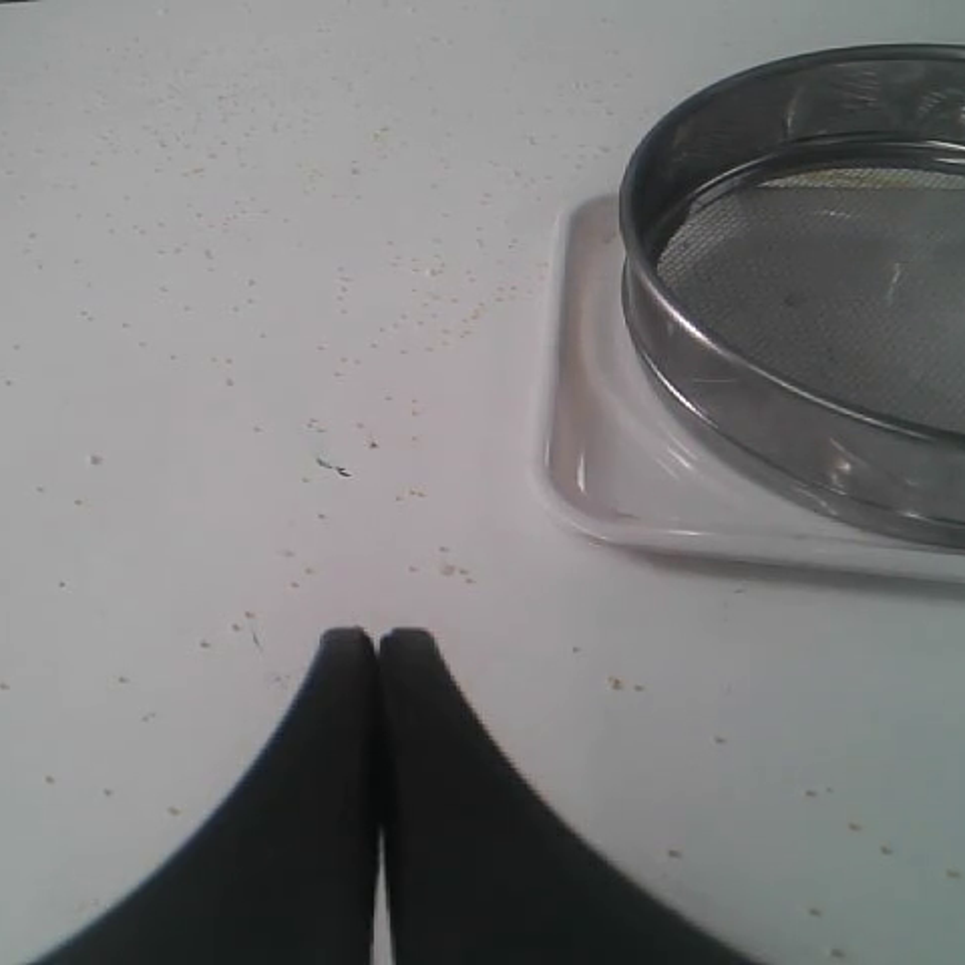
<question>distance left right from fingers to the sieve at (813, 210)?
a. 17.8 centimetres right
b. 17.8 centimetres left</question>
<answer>a. 17.8 centimetres right</answer>
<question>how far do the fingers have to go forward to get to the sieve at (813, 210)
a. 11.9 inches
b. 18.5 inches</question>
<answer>a. 11.9 inches</answer>
